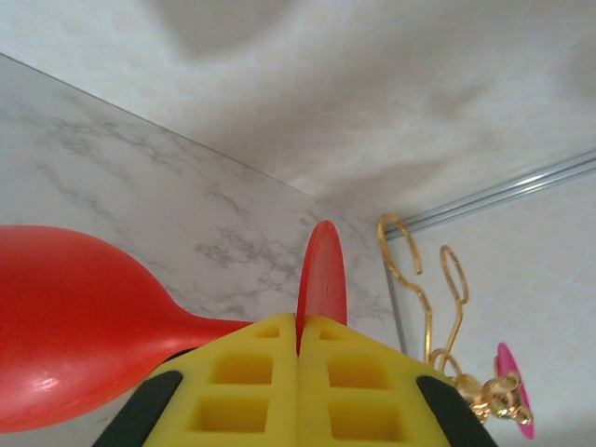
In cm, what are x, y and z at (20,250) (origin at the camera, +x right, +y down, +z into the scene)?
(-9.5, 1.0, 12.4)

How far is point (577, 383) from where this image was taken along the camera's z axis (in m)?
0.663

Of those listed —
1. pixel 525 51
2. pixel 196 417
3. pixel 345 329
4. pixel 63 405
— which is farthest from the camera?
pixel 525 51

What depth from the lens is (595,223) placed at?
69.9 cm

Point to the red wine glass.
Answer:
[74, 317]

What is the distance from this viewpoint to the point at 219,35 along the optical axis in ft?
1.255

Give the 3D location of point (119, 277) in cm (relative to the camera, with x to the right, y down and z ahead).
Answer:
(-6.5, 2.0, 13.2)

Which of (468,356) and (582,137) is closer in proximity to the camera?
(582,137)

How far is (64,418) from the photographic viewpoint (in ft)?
0.409

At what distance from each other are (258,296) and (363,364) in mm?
486

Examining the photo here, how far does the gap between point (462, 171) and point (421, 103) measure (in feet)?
0.881

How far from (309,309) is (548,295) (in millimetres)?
815

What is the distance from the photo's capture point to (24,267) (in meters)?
0.121

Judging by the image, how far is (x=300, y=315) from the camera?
0.086 m

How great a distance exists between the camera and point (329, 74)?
446 millimetres

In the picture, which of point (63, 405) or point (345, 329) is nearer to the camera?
point (345, 329)

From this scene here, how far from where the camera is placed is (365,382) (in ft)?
0.233

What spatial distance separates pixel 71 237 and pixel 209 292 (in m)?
0.353
